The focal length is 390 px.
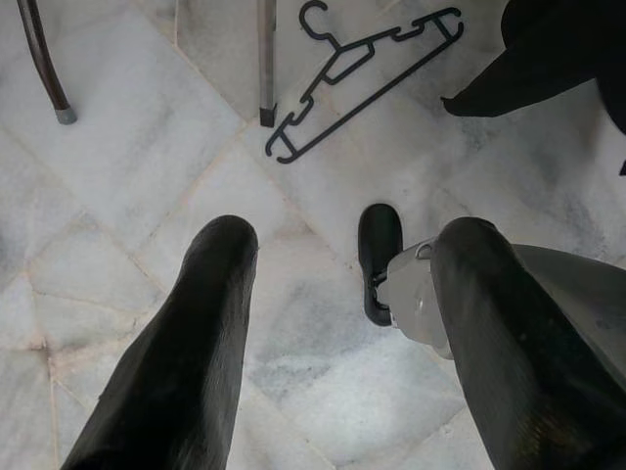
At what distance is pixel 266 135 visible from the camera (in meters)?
0.617

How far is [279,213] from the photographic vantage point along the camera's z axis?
628mm

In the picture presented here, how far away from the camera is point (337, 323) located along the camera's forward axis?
0.638 m

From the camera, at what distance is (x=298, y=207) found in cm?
62.7

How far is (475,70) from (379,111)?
16.2 centimetres

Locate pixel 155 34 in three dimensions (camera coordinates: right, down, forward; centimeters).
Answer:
(-25.0, -31.5, 60.7)

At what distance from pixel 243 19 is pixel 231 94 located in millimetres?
114

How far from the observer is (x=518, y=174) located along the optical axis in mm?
621

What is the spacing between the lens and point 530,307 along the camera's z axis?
0.068m

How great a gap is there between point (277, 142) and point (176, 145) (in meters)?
0.160

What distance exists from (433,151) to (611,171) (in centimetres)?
28.2

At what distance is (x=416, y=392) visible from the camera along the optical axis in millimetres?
642

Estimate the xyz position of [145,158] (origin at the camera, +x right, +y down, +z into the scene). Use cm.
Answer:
(-27.1, -12.7, 62.4)

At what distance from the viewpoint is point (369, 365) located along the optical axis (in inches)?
25.26
